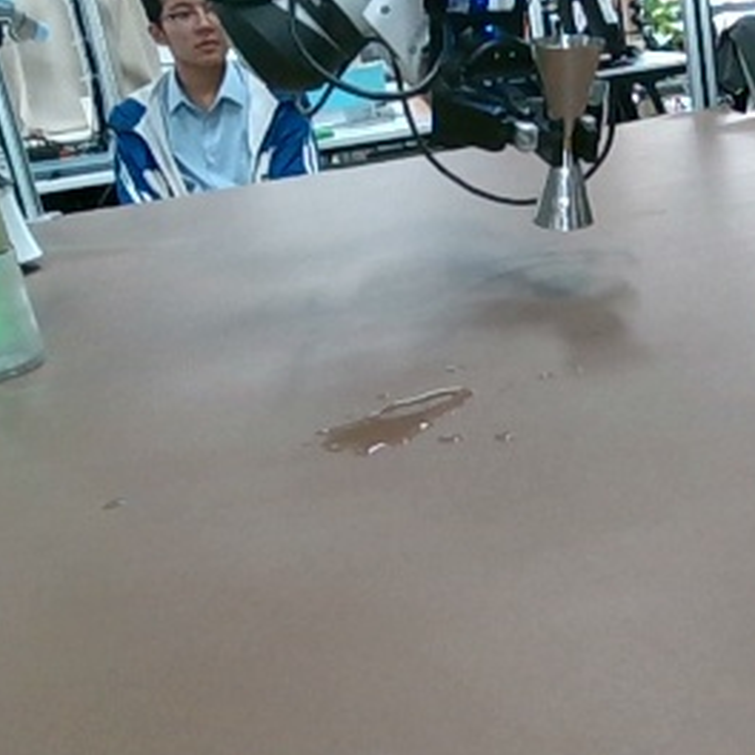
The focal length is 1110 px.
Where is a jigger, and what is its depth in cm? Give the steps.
Location: (570, 55)
Edges: (564, 35), (564, 230)
Apparent span = 230 − 35 = 195 px
True span ≈ 12.8 cm
Distance = focal length × true span ÷ apparent span = 1110 × 12.8 ÷ 195 = 72.9 cm
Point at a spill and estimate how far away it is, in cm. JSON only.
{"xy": [398, 421], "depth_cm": 55.2}
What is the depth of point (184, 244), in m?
1.266
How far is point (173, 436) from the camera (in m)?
0.584
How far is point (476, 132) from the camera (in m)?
0.722
